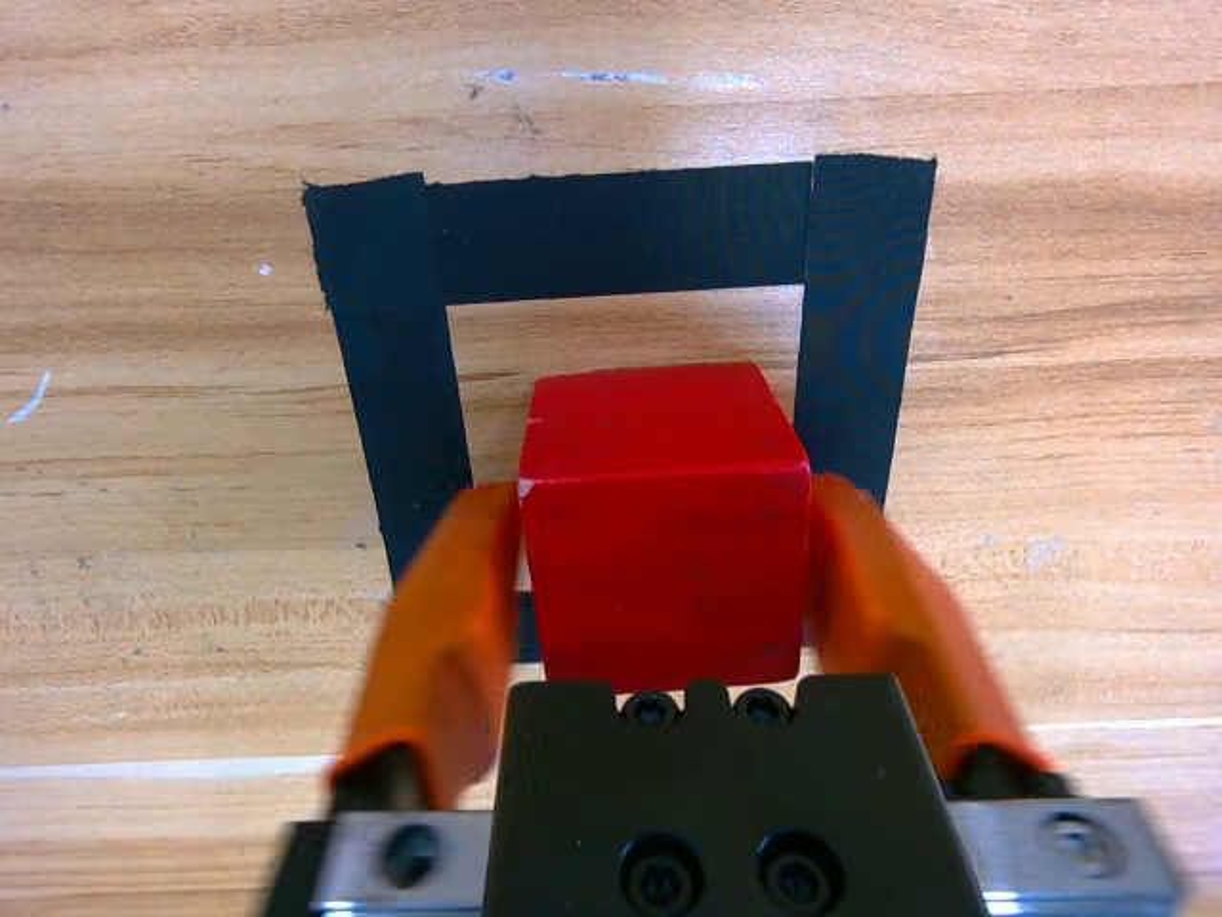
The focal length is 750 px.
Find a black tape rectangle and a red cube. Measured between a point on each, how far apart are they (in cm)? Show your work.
Black tape rectangle: at (619, 230), depth ≈ 12.5 cm
Red cube: at (659, 535), depth ≈ 10.8 cm
Difference across the image ≈ 5.0 cm
Depth difference = 12.5 − 10.8 = 1.7 cm
Distance = √(difference across the image² + depth difference²) = √(5.0² + 1.7²) = 5.3 cm
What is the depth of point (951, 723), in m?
0.09
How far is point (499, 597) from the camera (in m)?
0.11
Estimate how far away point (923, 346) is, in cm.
13.5
